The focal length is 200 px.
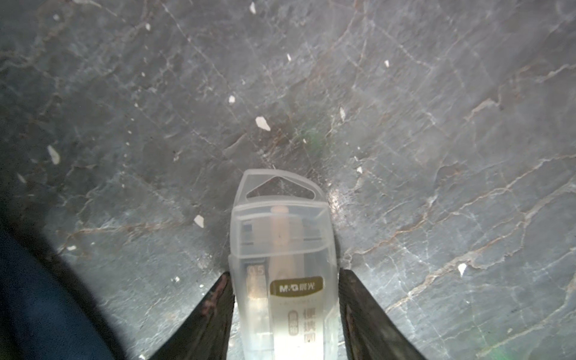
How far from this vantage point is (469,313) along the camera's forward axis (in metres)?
0.117

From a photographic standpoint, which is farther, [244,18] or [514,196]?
[514,196]

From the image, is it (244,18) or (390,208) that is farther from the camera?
(390,208)

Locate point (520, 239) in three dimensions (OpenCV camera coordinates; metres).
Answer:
(0.123, 0.033, 0.106)

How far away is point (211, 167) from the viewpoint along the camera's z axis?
8.7cm

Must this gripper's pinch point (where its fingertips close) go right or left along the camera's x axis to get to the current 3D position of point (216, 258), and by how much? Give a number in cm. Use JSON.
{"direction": "left", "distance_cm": 3.4}

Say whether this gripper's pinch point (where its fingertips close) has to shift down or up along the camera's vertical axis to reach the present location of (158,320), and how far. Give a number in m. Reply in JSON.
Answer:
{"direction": "down", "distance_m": 0.022}

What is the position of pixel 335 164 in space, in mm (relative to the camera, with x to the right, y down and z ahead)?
(21, -3, 90)

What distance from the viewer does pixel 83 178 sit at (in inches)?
3.35

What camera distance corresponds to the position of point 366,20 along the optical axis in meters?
0.077

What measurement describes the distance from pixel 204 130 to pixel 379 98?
0.073 meters

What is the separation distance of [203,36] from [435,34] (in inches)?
3.52

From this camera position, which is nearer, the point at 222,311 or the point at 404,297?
the point at 222,311

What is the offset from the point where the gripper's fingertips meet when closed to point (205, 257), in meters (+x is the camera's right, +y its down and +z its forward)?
(-0.039, -0.012, 0.004)

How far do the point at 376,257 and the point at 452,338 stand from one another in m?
0.078

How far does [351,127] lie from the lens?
0.086m

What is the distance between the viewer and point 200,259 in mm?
98

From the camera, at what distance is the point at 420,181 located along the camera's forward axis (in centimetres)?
9.4

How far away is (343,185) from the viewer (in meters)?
0.093

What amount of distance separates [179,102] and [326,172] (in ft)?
0.219

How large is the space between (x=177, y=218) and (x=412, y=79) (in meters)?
0.116

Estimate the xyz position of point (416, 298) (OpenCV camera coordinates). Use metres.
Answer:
(0.072, 0.066, 0.112)

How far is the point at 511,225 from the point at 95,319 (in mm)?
218

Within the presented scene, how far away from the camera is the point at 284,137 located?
0.281 ft

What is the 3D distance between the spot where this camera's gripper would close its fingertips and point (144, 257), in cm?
6.9
